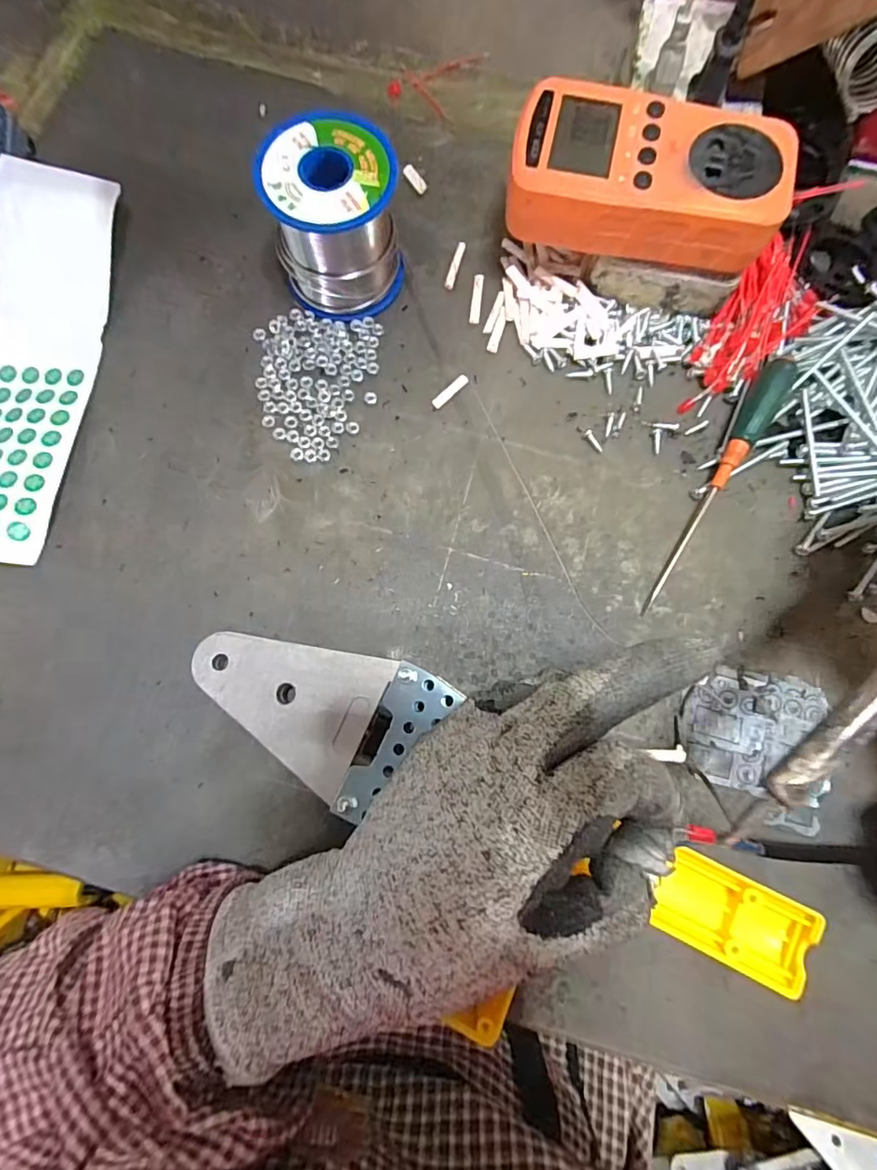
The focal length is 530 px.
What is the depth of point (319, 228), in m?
0.247
